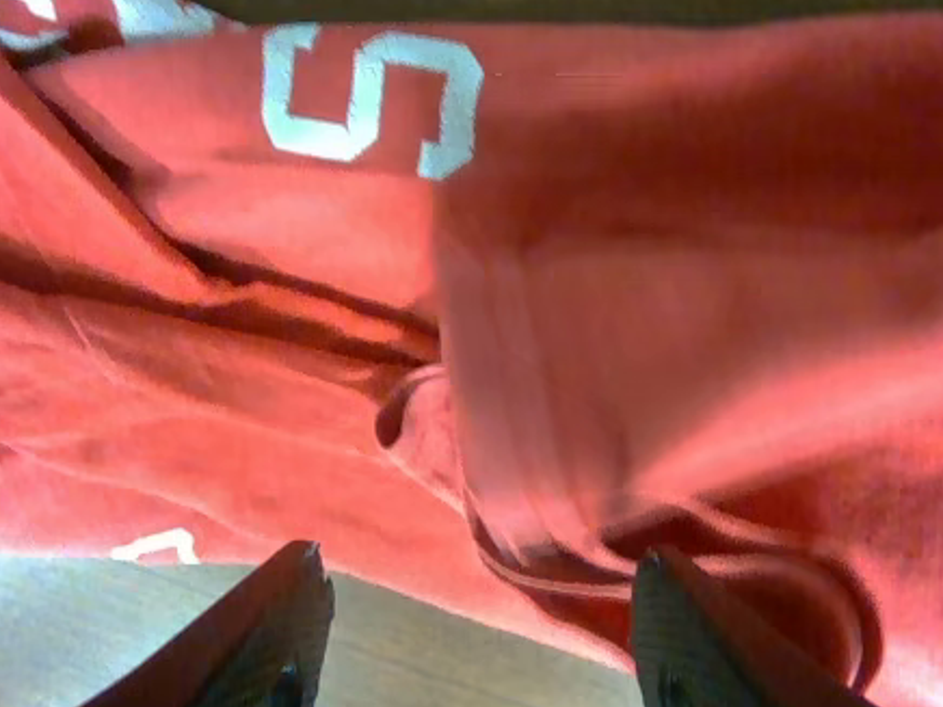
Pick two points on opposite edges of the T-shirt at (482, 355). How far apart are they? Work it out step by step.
Actual size ≈ 14.1 cm
Edges: (466, 614), (503, 27)
Apparent size = √((503 − 466)² + (614 − 27)²) = 588 px
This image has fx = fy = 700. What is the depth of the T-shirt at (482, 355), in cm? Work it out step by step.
Distance = focal length × actual size / apparent size = 700 × 14.1 / 588 = 16.8 cm
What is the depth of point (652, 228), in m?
0.140
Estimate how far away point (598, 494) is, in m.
0.141
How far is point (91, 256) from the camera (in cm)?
18.0
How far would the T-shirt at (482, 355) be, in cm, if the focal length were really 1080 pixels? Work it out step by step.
Distance = focal length × actual size / apparent size = 1080 × 14.1 / 588 = 25.9 cm
